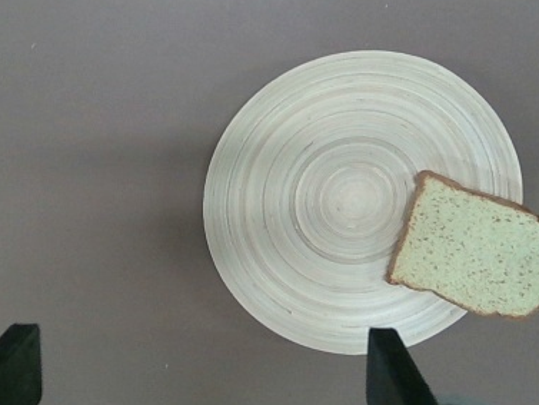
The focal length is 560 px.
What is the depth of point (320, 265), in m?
0.551
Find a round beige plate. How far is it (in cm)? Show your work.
Position in the image: (323, 193)
Edges: (285, 337), (426, 60)
Apparent size = √((426 − 285)² + (337 − 60)²) = 311 px
True size ≈ 29.6 cm
Depth = focal length × true size / apparent size = 560 × 29.6 / 311 = 53.3 cm
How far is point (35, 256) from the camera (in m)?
0.564
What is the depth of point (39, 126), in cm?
54.0
